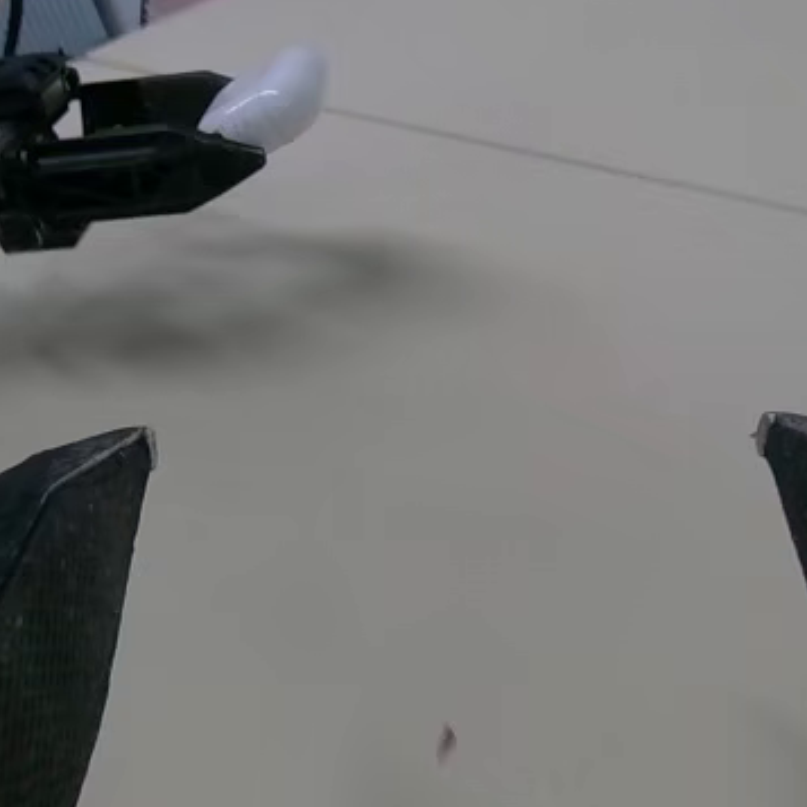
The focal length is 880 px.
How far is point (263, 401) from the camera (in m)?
0.304
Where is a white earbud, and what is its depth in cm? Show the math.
Location: (272, 105)
Opposite edges: (220, 135), (326, 74)
Apparent size = √((326 - 220)² + (135 - 74)²) = 122 px
True size ≈ 4.2 cm
Depth = focal length × true size / apparent size = 880 × 4.2 / 122 = 30.3 cm
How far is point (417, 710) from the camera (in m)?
0.194
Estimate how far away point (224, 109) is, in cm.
28.9
